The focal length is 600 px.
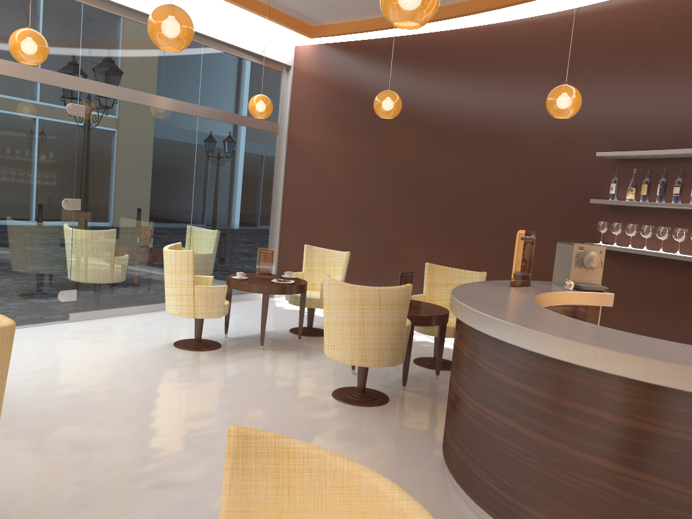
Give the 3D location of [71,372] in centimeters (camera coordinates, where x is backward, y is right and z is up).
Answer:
(-496, -227, -93)

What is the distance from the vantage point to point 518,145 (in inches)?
265

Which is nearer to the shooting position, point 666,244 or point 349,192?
point 666,244

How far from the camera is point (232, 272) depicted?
856 cm

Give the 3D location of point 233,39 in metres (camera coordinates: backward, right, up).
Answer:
(-7.89, -1.48, 2.90)

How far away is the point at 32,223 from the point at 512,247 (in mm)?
5147

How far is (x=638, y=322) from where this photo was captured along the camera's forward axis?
5535 mm

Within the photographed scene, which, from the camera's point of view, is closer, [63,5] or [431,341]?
[63,5]

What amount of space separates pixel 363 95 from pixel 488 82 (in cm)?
187

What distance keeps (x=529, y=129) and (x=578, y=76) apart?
0.74 meters

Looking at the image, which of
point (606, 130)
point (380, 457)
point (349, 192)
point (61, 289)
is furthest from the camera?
point (349, 192)

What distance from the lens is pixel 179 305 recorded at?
5781mm

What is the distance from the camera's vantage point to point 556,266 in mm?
4769

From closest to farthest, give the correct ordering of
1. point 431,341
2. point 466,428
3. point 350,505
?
point 350,505 → point 466,428 → point 431,341

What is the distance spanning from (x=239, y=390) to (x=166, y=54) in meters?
4.41

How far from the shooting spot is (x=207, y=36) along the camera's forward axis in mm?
7593

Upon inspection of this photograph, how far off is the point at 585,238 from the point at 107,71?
5.40 m

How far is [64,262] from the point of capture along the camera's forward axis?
6.47 meters

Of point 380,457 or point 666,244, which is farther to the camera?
point 666,244

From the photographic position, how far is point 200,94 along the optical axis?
7.67 meters

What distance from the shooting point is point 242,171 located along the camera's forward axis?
27.7 feet

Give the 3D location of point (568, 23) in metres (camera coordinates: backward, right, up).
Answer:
(-6.28, 2.33, 2.47)

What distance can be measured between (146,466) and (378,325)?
1919 mm
